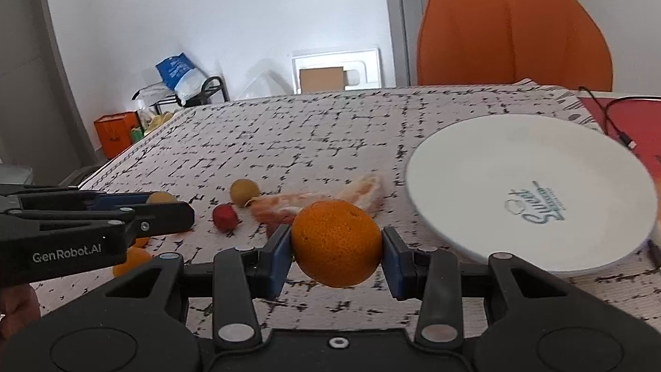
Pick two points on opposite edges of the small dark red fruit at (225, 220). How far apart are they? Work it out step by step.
Real size: about 2.4 cm
Edges: (220, 204), (229, 231)
Size in pixels = sqrt((229 - 220)^2 + (231 - 204)^2) = 28 px
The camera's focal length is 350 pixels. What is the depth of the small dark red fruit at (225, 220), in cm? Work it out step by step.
Distance from the camera = focal length * real size / size in pixels = 350 * 2.4 / 28 = 30.0 cm
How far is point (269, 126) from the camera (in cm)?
47.4
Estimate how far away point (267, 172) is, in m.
0.35
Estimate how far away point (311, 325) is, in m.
0.19
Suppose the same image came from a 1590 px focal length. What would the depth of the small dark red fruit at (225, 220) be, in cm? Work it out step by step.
Distance from the camera = focal length * real size / size in pixels = 1590 * 2.4 / 28 = 136.3 cm
